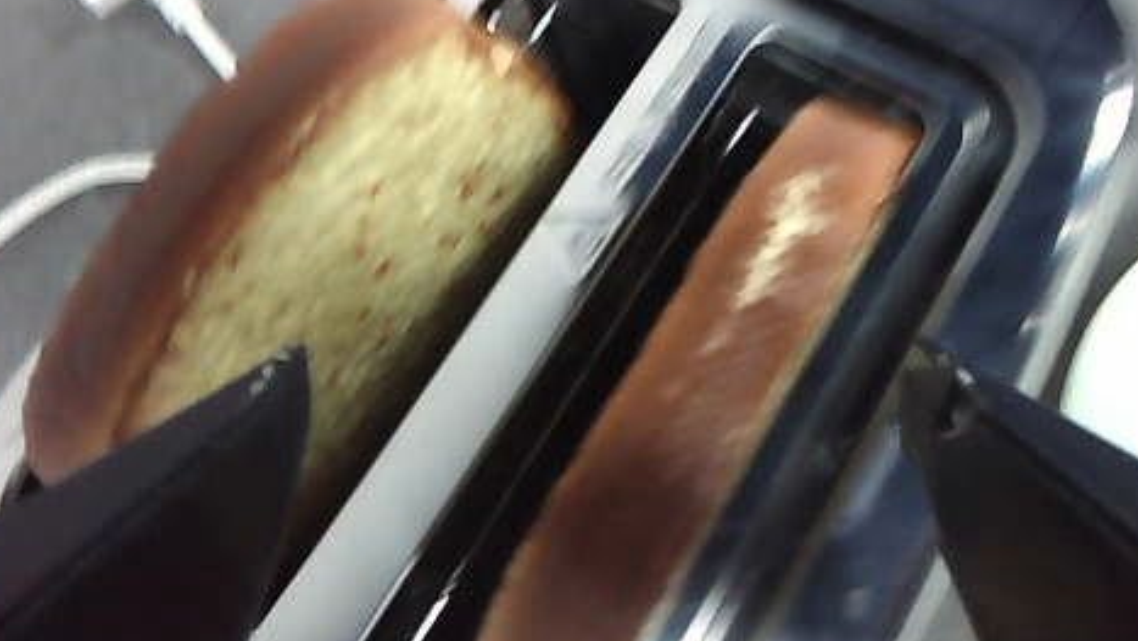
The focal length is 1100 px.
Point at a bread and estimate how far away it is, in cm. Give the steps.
Location: (693, 425)
Endpoints: (623, 375), (756, 452)
Size in the image = √((756 − 623)² + (452 − 375)²) = 154 px
Real size ≈ 2.1 cm
Distance from the camera = focal length × real size / size in the image = 1100 × 2.1 / 154 = 15.0 cm
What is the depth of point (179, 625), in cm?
9.7
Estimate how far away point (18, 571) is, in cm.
8.2
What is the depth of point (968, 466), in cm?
11.3
